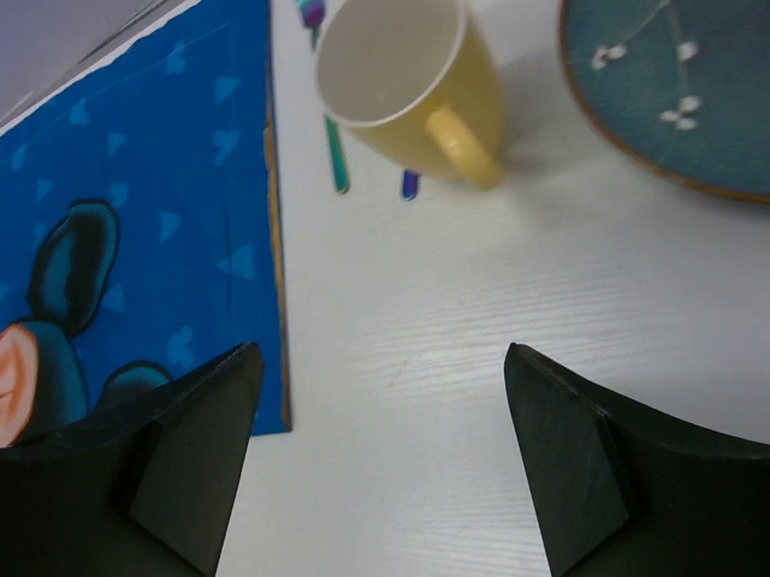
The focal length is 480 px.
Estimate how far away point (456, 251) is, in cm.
28.8
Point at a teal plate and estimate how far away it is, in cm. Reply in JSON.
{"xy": [669, 75], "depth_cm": 23.2}
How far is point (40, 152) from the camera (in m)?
0.58
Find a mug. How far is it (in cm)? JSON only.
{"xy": [407, 78], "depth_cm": 27.0}
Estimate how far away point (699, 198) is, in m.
0.23
